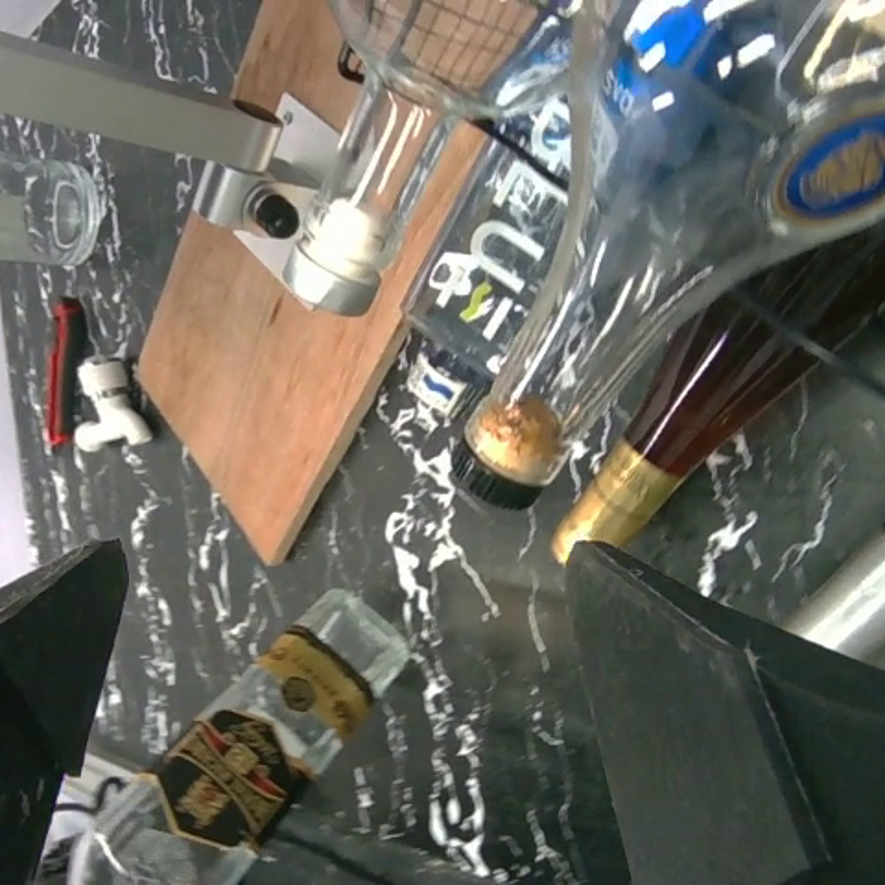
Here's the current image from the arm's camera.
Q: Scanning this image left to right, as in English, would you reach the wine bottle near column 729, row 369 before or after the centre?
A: after
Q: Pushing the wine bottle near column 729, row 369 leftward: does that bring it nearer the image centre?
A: yes
